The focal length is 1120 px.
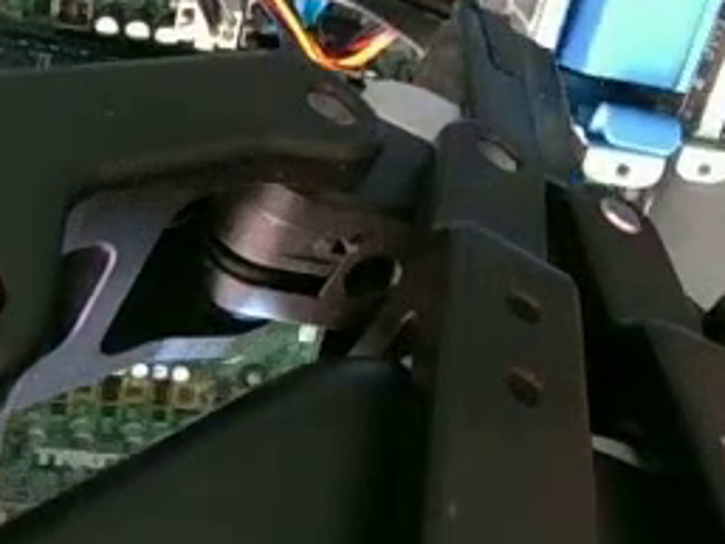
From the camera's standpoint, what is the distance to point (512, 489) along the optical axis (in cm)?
7.6

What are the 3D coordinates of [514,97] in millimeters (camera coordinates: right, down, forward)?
(20, -24, 148)

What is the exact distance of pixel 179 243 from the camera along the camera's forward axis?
113 millimetres

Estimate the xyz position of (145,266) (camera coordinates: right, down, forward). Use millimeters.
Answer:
(-21, -1, 112)

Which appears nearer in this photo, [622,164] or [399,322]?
[399,322]

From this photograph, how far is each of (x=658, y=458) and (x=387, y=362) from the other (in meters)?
0.024

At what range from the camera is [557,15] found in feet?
0.725

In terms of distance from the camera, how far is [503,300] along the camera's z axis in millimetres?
95

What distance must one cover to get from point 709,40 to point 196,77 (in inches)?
5.74

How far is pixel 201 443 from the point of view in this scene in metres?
0.079

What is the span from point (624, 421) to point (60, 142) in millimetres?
55

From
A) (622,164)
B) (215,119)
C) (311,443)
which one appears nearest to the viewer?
(311,443)

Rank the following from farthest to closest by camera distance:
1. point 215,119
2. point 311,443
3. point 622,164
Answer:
point 622,164, point 215,119, point 311,443

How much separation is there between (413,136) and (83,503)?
6.9 centimetres

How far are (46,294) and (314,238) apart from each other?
0.133 ft

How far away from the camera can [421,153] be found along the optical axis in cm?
12.6

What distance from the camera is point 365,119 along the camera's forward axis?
11.7 cm

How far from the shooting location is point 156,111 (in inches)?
4.00

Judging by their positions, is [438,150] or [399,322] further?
[438,150]

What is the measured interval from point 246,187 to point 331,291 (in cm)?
1.5

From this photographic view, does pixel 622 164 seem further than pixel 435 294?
Yes

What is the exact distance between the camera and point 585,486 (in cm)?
7.9

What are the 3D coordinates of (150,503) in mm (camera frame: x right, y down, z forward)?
(-13, 14, 72)
